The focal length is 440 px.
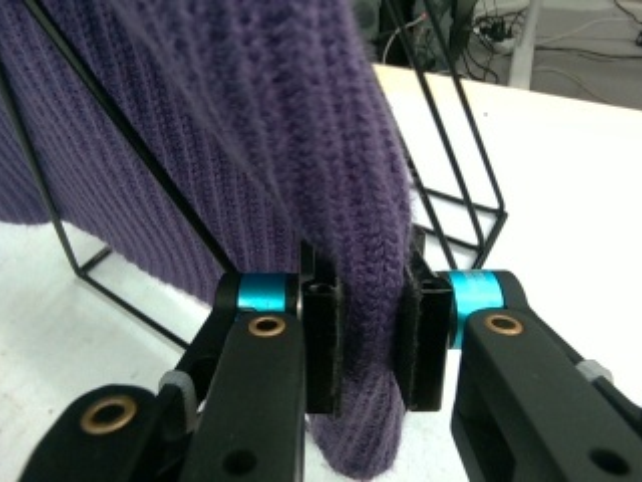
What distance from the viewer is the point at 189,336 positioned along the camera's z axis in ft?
0.703

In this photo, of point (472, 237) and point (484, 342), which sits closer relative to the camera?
point (484, 342)

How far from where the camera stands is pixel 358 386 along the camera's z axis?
0.315 feet

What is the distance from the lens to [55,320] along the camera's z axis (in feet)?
0.745

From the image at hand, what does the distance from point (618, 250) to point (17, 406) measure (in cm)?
30.8

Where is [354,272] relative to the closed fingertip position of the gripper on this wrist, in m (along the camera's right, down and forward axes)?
(0.000, 0.000, -0.029)

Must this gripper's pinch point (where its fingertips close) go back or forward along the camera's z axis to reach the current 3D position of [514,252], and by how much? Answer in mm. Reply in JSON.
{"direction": "forward", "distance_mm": 124}

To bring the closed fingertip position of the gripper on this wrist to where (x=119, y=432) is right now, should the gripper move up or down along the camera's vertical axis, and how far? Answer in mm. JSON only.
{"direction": "down", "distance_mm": 16}

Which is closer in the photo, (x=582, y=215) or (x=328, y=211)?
(x=328, y=211)

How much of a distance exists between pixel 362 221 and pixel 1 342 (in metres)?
0.230

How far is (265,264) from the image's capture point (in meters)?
0.117

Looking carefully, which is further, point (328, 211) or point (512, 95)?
point (512, 95)

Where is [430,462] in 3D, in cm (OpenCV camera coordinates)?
(4.2, 8.6, 17.0)

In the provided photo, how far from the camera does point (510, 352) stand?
6.5 cm

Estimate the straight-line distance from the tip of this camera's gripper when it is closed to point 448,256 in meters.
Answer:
0.107

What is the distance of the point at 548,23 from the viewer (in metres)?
1.886

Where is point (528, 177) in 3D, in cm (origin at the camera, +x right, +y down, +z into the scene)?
(13.0, -4.0, 27.4)

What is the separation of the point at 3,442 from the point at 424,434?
18.1 cm

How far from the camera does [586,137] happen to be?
0.297 m

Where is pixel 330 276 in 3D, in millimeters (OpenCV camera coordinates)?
(2, 7, 86)

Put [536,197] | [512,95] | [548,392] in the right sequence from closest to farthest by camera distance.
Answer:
[548,392]
[536,197]
[512,95]

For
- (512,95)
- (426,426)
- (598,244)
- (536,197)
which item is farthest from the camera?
(512,95)

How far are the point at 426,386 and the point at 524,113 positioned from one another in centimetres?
32.4

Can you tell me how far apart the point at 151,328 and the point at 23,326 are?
0.236ft

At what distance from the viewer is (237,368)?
6.1 centimetres

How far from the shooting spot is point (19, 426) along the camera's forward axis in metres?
0.190

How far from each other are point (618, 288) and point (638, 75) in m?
1.753
